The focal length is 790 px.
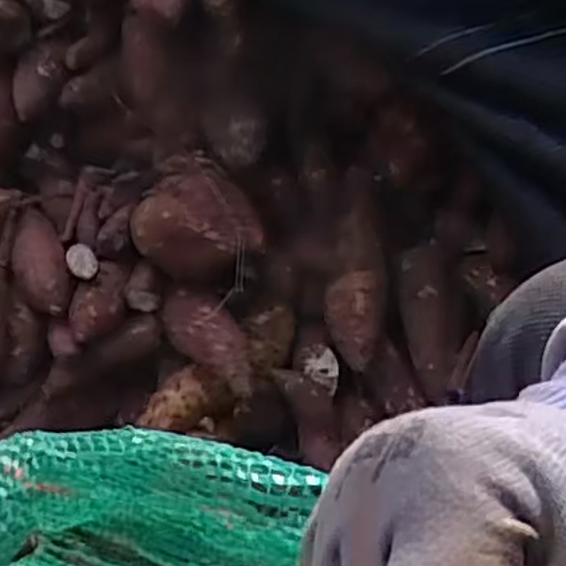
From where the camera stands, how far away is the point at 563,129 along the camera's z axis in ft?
1.770

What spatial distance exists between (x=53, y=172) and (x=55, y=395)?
8.68 inches

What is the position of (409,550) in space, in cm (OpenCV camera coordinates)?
(2.6, 5.6, 16.7)

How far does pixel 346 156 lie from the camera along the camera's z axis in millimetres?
760

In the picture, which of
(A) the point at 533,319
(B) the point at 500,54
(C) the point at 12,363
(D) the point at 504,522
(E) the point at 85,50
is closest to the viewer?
(D) the point at 504,522

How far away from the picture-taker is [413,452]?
0.178 meters

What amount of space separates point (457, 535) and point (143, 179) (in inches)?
22.85

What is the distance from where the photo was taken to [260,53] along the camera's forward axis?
67.6 cm

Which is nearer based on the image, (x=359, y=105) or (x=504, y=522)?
(x=504, y=522)

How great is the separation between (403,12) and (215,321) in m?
0.290

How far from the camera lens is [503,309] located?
359 mm

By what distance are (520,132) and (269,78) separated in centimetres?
25.9

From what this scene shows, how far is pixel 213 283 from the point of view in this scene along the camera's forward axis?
702 millimetres

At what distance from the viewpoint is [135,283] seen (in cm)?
70.2

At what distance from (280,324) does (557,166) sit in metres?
0.283

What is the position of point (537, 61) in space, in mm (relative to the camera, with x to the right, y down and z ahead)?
(177, -155, 547)

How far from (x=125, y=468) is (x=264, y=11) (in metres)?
0.423

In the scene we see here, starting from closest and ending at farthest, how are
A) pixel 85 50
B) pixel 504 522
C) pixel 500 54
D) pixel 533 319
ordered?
pixel 504 522, pixel 533 319, pixel 500 54, pixel 85 50

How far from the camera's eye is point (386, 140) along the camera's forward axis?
2.457ft

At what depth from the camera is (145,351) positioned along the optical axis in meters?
0.713

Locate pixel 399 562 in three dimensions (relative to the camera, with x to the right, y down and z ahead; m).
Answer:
(0.024, 0.058, 0.167)

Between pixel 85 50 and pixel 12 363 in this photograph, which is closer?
pixel 12 363
